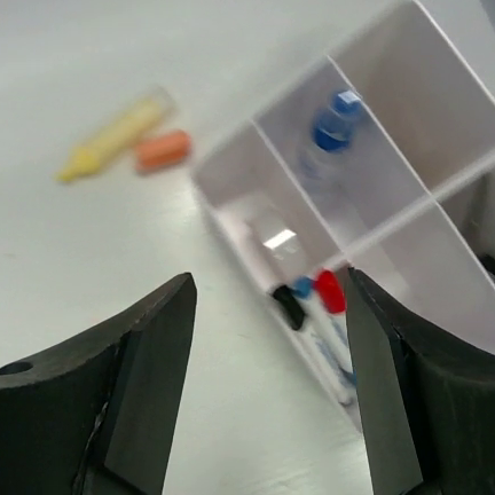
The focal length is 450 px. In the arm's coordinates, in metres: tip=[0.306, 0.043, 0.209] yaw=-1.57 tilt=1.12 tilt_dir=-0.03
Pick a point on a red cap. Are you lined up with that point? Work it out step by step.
Red cap: at (327, 285)
Where the gripper would land if lowered straight down: (261, 310)
Error right in the image ≈ 0.034 m
Error up in the image ≈ 0.009 m
Image right, in the arm's axes = (cos(yaw), sin(yaw)) = (cos(-1.57), sin(-1.57)) = (0.001, -1.000)
Image up, in the arm's axes = (-sin(yaw), cos(yaw)) = (1.000, 0.001)
Move = error right * image right + error up * image up = 0.034 * (0.001, -1.000) + 0.009 * (1.000, 0.001) = (0.009, -0.034) m
Goal = tip + move = (0.306, 0.043) + (0.009, -0.034) = (0.315, 0.009) m
Length of the move = sqrt(0.009^2 + (-0.034)^2) = 0.035 m
Lined up (within 0.02 m)? 0.035 >= 0.02, so no
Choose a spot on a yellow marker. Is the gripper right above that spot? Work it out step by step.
Yellow marker: at (95, 154)
Where the gripper would land if lowered straight down: (261, 310)
Error right in the image ≈ -0.121 m
Error up in the image ≈ 0.111 m
Image right, in the arm's axes = (cos(yaw), sin(yaw)) = (cos(-1.57), sin(-1.57)) = (0.001, -1.000)
Image up, in the arm's axes = (-sin(yaw), cos(yaw)) = (1.000, 0.001)
Move = error right * image right + error up * image up = -0.121 * (0.001, -1.000) + 0.111 * (1.000, 0.001) = (0.111, 0.121) m
Goal = tip + move = (0.306, 0.043) + (0.111, 0.121) = (0.417, 0.164) m
Length of the move = sqrt(0.111^2 + 0.121^2) = 0.164 m
Lined up (within 0.02 m)? 0.164 >= 0.02, so no
